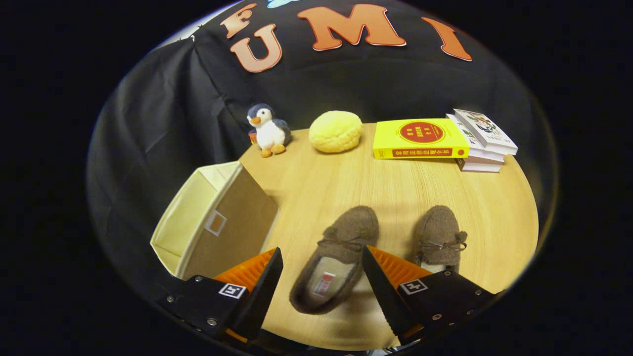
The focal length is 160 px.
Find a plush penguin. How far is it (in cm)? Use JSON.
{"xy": [267, 129], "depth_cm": 54.4}
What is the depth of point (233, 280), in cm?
7.7
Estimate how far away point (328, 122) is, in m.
0.43
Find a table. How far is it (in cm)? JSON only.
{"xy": [346, 183], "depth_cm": 39.6}
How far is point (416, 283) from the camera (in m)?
0.07
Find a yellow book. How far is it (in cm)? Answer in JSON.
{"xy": [420, 138], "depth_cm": 35.2}
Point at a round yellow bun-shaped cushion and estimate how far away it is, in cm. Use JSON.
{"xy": [335, 131], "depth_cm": 43.0}
